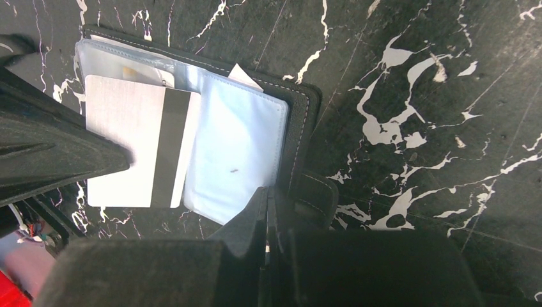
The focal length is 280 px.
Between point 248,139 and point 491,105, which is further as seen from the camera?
point 248,139

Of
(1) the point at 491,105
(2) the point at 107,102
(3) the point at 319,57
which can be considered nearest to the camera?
(1) the point at 491,105

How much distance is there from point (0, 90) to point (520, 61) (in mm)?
198

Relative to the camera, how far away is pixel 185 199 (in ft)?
0.607

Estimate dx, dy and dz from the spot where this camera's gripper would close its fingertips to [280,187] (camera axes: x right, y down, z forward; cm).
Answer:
(0.7, -0.3, -0.4)

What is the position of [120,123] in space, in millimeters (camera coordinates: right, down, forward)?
(-79, -17, 143)

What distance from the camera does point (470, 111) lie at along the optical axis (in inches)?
3.86

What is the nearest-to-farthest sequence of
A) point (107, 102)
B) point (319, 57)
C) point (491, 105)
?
point (491, 105)
point (319, 57)
point (107, 102)

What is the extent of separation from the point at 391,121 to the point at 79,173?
6.08 inches

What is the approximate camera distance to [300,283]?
0.106ft

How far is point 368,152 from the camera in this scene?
122 mm

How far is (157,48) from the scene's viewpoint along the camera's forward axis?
15.4cm

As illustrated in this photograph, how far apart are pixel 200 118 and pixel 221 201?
0.052 m

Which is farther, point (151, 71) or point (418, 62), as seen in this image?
point (151, 71)

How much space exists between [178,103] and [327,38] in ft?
0.266

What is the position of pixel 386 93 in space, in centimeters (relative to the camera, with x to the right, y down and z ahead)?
(4.5, -2.5, 10.9)

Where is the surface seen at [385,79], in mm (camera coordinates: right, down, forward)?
(44, -30, 107)

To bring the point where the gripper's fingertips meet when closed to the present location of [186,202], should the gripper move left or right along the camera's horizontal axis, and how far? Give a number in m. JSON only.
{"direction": "left", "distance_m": 0.055}

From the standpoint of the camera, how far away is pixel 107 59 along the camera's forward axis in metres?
0.149

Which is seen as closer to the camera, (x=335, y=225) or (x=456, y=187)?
(x=456, y=187)

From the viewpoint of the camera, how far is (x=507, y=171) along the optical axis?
10.0 cm

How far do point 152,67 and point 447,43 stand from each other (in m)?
0.133

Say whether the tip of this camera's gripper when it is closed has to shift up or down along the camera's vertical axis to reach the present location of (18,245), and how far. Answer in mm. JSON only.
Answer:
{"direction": "down", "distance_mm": 153}

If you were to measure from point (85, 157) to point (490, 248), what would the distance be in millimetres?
193

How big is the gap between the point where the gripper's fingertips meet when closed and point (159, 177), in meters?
0.069

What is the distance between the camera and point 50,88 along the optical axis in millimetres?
229

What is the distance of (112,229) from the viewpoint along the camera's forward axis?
0.289 metres
